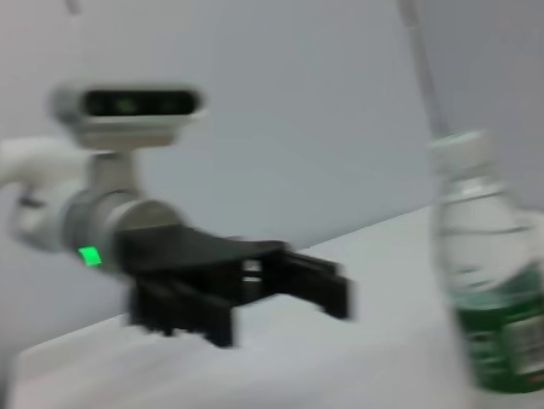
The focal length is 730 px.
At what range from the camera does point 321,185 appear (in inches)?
37.92

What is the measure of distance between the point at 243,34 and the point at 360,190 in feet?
0.845

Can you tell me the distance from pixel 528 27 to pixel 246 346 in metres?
0.432

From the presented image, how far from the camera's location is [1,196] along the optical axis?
0.857m

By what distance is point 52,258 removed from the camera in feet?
2.901

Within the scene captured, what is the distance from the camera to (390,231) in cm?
93.8

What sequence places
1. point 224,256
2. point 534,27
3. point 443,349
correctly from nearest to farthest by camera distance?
1. point 224,256
2. point 443,349
3. point 534,27

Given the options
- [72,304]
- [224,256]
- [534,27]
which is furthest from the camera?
[72,304]

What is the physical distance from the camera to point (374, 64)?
95.9 centimetres

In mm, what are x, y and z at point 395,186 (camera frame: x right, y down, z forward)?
(166, -25, 991)

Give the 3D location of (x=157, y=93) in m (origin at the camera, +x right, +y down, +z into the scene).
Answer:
(-0.076, -0.074, 0.480)

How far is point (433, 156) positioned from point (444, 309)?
0.263 metres

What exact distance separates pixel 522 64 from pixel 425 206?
273 millimetres

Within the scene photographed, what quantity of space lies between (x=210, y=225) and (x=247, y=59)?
21.5cm

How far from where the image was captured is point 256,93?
3.027 ft

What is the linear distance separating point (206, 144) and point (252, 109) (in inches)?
2.91

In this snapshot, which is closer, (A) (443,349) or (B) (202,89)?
(A) (443,349)

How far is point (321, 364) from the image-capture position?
608mm

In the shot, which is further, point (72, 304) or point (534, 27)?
point (72, 304)

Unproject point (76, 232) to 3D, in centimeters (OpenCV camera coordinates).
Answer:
(-13.4, 1.9, 50.1)

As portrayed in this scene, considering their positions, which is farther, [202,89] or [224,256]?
[202,89]

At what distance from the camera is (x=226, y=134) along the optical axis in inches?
36.25

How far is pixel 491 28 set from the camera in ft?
2.661
